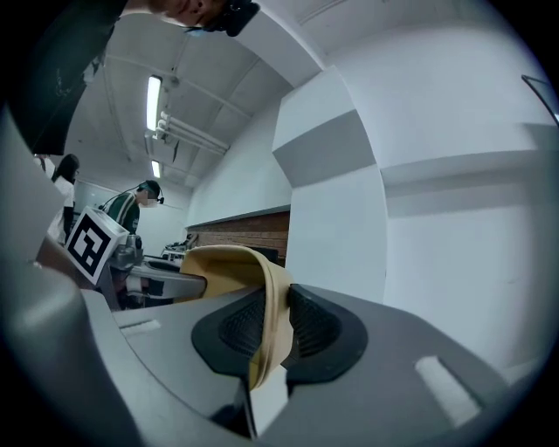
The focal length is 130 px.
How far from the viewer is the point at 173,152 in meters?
2.562

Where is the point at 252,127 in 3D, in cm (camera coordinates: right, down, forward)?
(-40.5, -129.3, 156.7)

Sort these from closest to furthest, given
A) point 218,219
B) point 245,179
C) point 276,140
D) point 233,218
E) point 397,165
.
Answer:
point 397,165, point 276,140, point 245,179, point 233,218, point 218,219

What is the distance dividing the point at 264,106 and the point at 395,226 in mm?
2130

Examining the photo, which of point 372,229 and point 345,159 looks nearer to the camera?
point 372,229

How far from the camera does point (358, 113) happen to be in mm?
317

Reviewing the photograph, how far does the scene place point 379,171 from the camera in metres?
0.383

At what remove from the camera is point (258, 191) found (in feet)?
3.340

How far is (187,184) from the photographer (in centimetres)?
441.4

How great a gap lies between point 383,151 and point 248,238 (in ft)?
3.900

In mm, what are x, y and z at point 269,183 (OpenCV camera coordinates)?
(-92, -272, 926)

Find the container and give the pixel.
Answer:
(222,267)

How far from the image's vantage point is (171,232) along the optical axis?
158.89 inches

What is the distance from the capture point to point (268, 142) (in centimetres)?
110.7

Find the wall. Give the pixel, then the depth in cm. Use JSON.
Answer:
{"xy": [336, 231], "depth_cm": 45.9}

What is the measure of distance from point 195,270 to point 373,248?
453 mm

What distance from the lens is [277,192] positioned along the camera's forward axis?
0.833 m

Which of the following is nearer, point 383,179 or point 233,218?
point 383,179

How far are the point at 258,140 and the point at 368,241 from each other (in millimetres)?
1427
